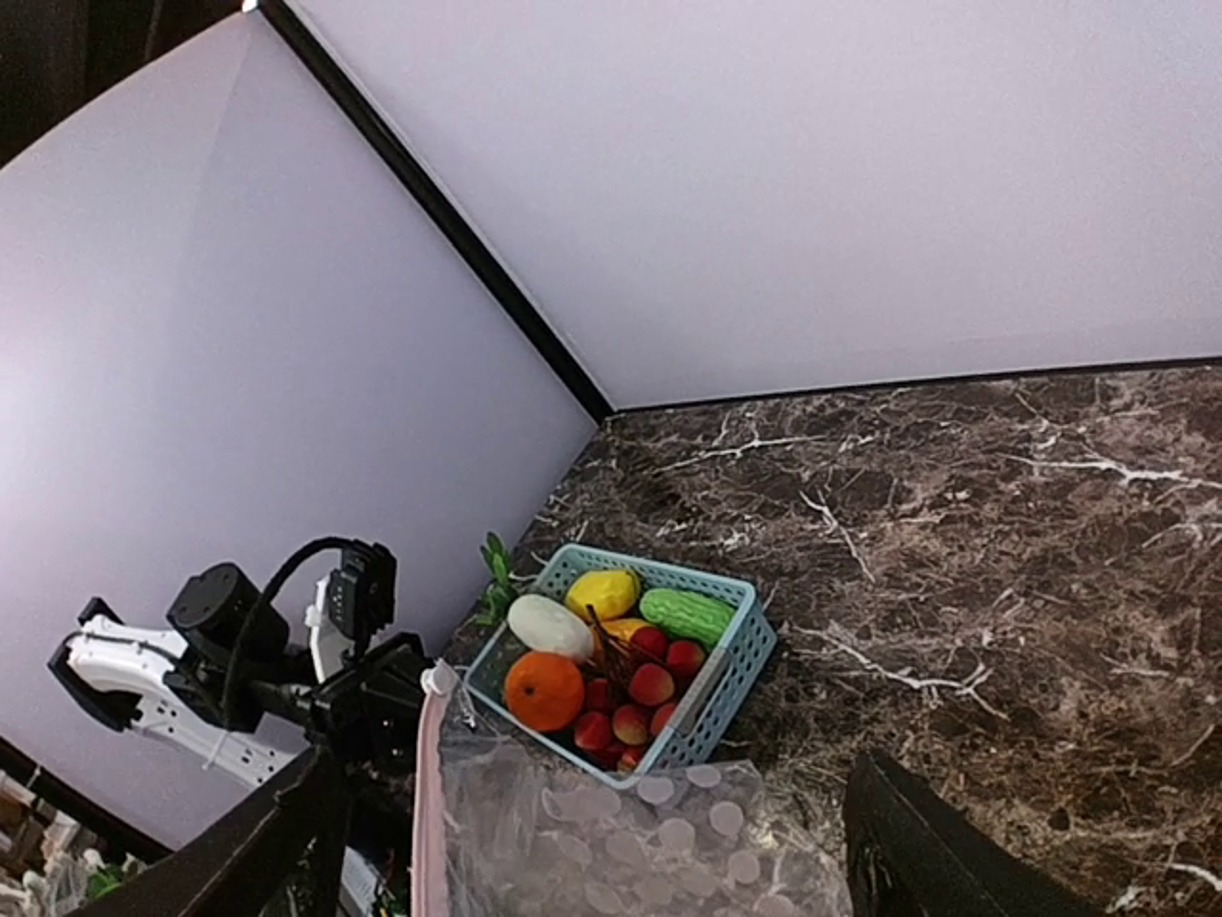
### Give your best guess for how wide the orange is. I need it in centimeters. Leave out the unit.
7.1

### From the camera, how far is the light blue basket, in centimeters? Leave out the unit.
52.1

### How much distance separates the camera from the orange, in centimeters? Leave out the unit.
55.4

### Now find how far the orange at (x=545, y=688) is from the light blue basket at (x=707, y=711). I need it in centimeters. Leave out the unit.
14.4

